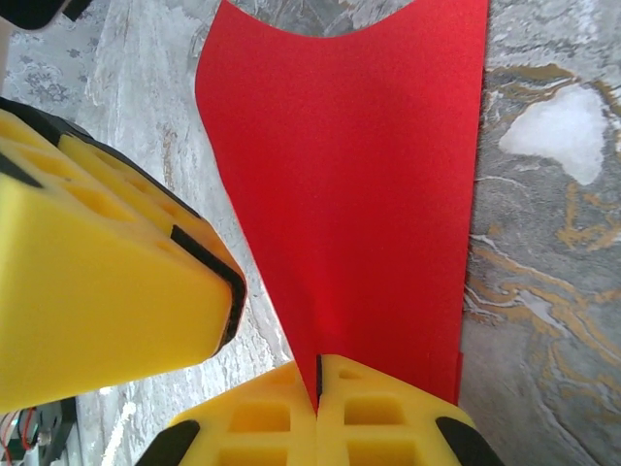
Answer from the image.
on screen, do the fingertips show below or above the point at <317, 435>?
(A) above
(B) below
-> (A)
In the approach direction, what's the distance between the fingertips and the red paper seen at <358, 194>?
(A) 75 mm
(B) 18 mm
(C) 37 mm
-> (C)
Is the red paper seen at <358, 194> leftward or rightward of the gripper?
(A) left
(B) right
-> (B)
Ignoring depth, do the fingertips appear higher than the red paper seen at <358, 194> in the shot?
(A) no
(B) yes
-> (A)
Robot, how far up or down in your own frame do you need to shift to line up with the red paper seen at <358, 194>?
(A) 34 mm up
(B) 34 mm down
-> (A)
